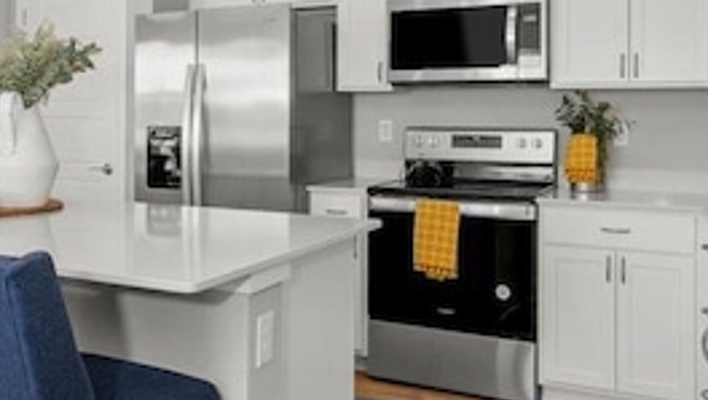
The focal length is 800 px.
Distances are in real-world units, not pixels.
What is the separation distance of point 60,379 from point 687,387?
2685 millimetres

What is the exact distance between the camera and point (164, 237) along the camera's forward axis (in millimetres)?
2103

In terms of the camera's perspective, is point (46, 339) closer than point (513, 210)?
Yes

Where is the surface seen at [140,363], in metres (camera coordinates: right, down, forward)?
(-0.54, 0.41, 1.98)

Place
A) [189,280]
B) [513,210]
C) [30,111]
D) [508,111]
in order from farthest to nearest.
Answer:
[508,111] > [513,210] > [30,111] > [189,280]

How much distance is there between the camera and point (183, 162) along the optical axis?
3.93 m

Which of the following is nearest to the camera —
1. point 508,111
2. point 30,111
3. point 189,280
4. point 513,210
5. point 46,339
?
point 46,339

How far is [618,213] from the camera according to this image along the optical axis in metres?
3.36

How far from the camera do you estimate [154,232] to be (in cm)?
220

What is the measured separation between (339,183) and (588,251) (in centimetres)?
128

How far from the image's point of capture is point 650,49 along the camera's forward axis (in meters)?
3.52

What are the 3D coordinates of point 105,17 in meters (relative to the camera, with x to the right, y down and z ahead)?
(-1.36, -1.00, 4.19)

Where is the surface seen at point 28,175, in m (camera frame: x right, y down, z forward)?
(-1.04, -0.08, 2.44)

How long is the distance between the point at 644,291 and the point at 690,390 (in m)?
0.40

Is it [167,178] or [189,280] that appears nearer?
[189,280]

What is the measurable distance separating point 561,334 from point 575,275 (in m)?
0.26

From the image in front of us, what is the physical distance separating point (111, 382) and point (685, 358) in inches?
93.7

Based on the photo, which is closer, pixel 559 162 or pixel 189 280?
pixel 189 280

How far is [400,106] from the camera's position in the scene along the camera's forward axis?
14.1 feet

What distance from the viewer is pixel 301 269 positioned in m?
2.17

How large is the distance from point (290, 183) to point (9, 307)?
2544 mm

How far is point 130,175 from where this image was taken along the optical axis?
14.0 ft

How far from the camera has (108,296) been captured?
6.73 ft
